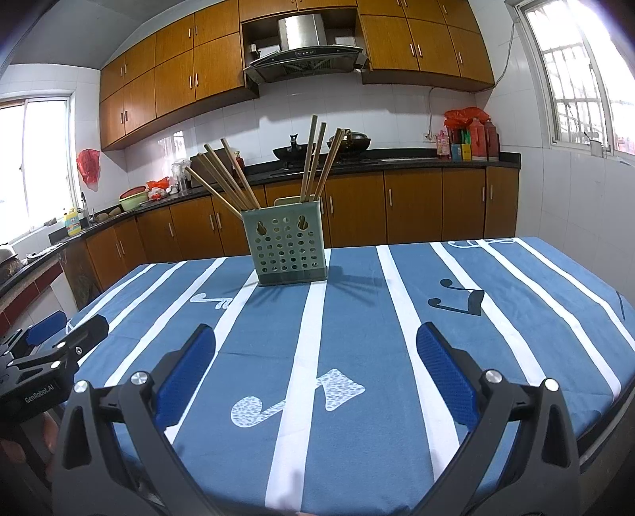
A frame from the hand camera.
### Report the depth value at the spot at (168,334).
Somewhere near 0.319 m.

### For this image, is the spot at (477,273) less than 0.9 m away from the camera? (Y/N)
Y

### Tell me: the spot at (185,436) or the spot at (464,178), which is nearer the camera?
Looks like the spot at (185,436).

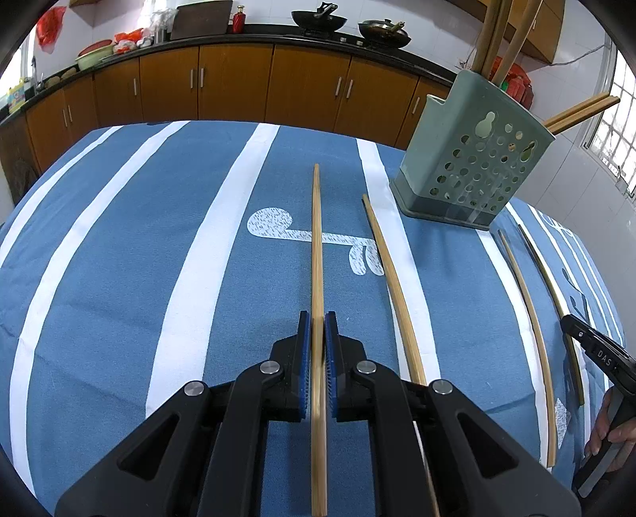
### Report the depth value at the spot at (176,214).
Somewhere near 0.161 m.

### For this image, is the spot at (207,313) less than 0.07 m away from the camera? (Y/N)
N

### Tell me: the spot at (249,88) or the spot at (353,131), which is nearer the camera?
Looks like the spot at (249,88).

